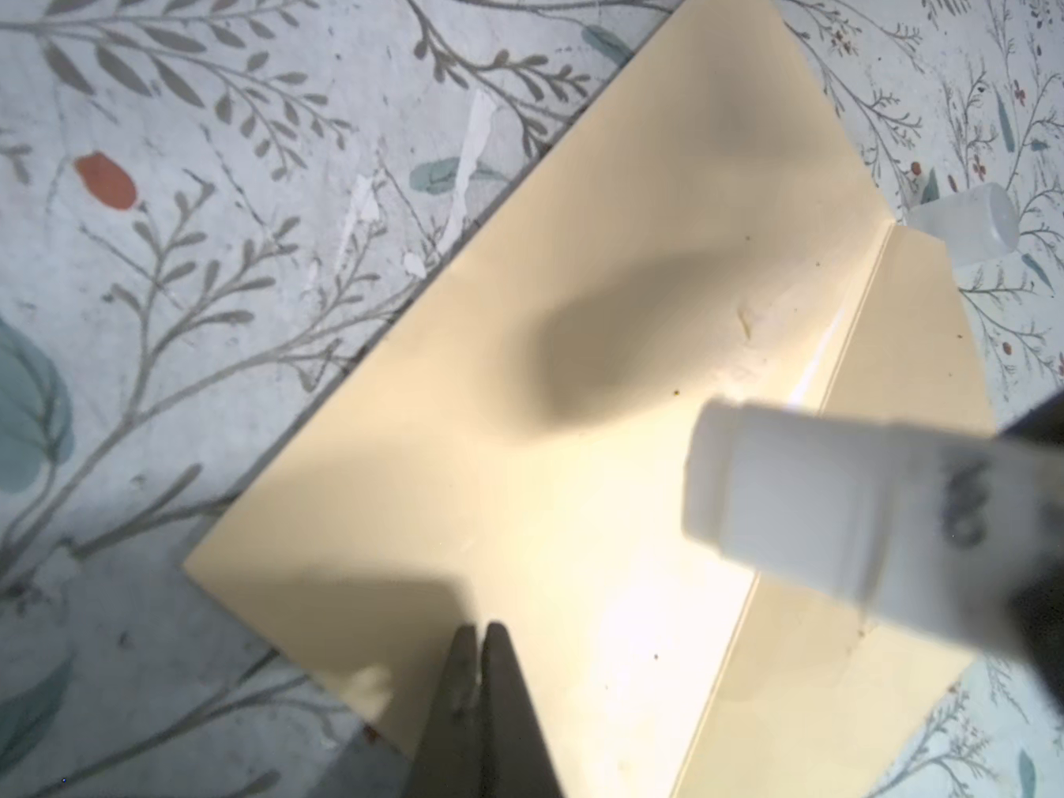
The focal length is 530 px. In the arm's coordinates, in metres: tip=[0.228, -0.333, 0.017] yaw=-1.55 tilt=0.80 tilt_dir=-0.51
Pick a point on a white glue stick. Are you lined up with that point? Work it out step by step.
White glue stick: pixel (917, 521)
Where the gripper would land, going straight down: (460, 652)
Error right in the image ≈ 0.028 m
Error up in the image ≈ 0.025 m
Image right, in the arm's axes = (cos(yaw), sin(yaw)) = (cos(-1.55), sin(-1.55)) = (0.021, -1.000)
Image up, in the arm's axes = (-sin(yaw), cos(yaw)) = (1.000, 0.021)
Move = error right × image right + error up × image up = 0.028 × (0.021, -1.000) + 0.025 × (1.000, 0.021) = (0.026, -0.027) m
Target = tip + move = (0.228, -0.333) + (0.026, -0.027) = (0.254, -0.360) m
Distance to move = √(0.026² + (-0.027)²) = 0.037 m
Lined up (within 0.02 m)? 0.037 ≥ 0.02, so no
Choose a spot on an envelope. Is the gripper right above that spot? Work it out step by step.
Envelope: pixel (696, 258)
Where the gripper would land, going straight down: (460, 652)
Error right in the image ≈ 0.067 m
Error up in the image ≈ 0.083 m
Image right, in the arm's axes = (cos(yaw), sin(yaw)) = (cos(-1.55), sin(-1.55)) = (0.021, -1.000)
Image up, in the arm's axes = (-sin(yaw), cos(yaw)) = (1.000, 0.021)
Move = error right × image right + error up × image up = 0.067 × (0.021, -1.000) + 0.083 × (1.000, 0.021) = (0.084, -0.065) m
Target = tip + move = (0.228, -0.333) + (0.084, -0.065) = (0.312, -0.398) m
Distance to move = √(0.084² + (-0.065)²) = 0.106 m
Lined up (within 0.02 m)? 0.106 ≥ 0.02, so no
